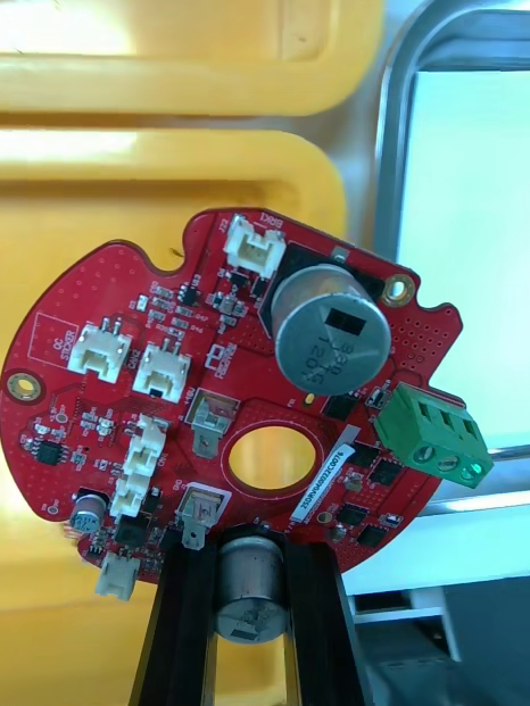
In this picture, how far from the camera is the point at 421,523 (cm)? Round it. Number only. 31
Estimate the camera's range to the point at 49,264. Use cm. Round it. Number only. 21
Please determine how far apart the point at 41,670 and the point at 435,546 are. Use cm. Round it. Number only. 27
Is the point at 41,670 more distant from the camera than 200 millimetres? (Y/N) Y
